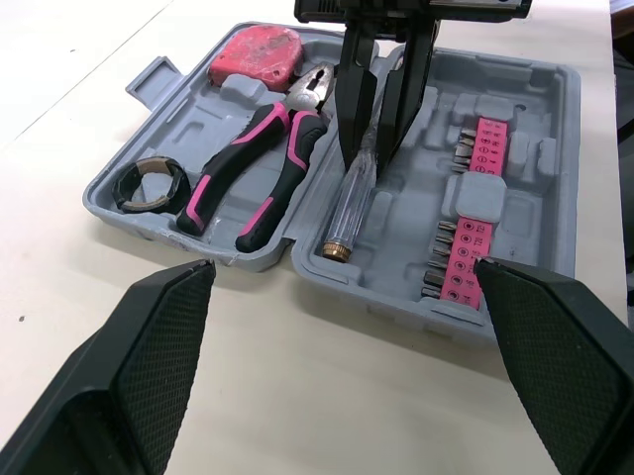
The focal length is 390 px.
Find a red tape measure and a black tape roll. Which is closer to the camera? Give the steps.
Red tape measure: at (255, 54), depth ≈ 28.3 cm
Black tape roll: at (150, 182), depth ≈ 23.1 cm
Depths: 23.1 < 28.3
Closer to the camera: black tape roll
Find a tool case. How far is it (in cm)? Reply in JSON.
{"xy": [540, 188], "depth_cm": 20.0}
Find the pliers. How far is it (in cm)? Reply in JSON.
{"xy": [283, 194], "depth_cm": 20.4}
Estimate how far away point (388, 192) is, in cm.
21.0
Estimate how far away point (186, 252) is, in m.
0.212
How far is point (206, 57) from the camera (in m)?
0.290
